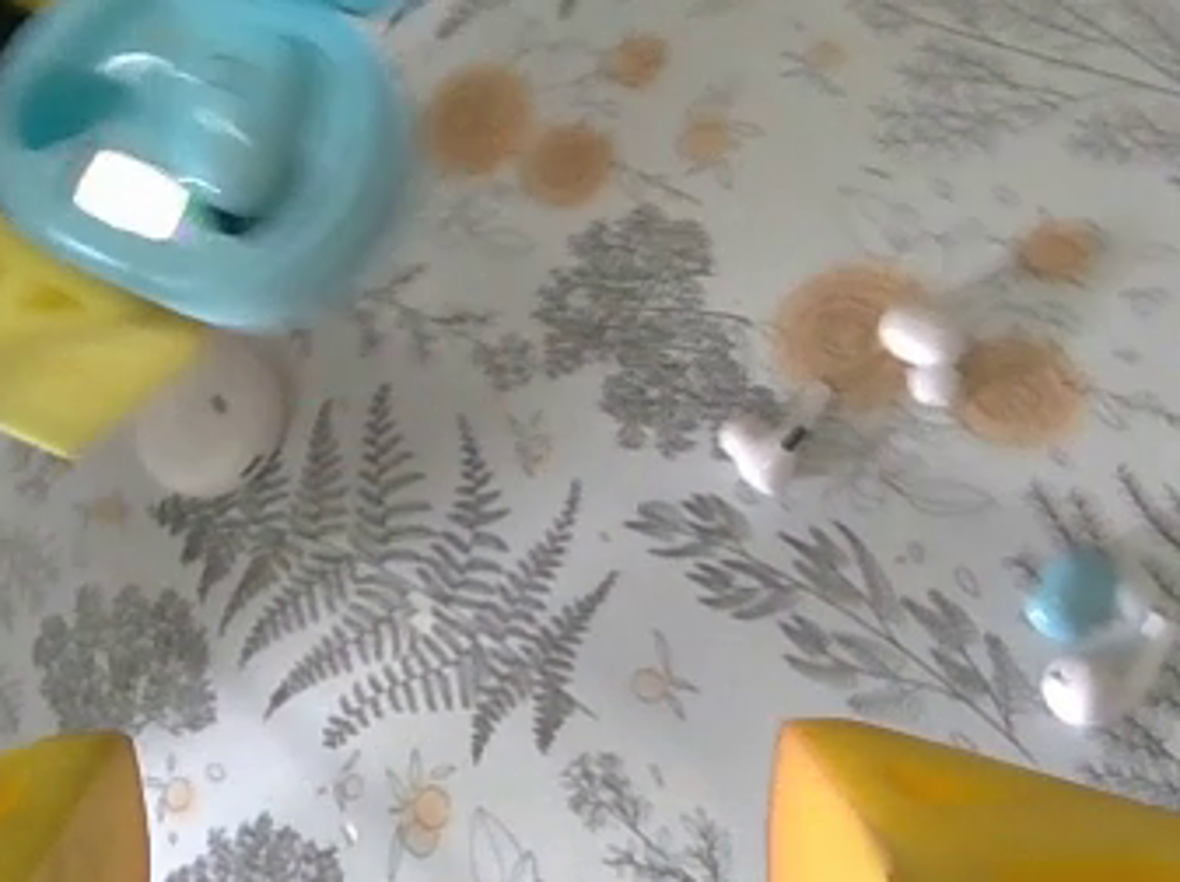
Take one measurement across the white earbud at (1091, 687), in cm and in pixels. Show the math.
Real size: about 2.9 cm
Opposite edges: (1049, 709), (1171, 648)
Size in the image = sqrt((1171 - 1049)^2 + (709 - 648)^2) = 136 px
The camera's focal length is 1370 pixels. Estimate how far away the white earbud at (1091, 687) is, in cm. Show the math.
Distance from the camera = focal length * real size / size in the image = 1370 * 2.9 / 136 = 29.2 cm
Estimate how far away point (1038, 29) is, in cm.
37.2
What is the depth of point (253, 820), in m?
0.379
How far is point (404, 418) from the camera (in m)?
0.412
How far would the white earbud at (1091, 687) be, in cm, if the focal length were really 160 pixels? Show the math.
Distance from the camera = focal length * real size / size in the image = 160 * 2.9 / 136 = 3.4 cm
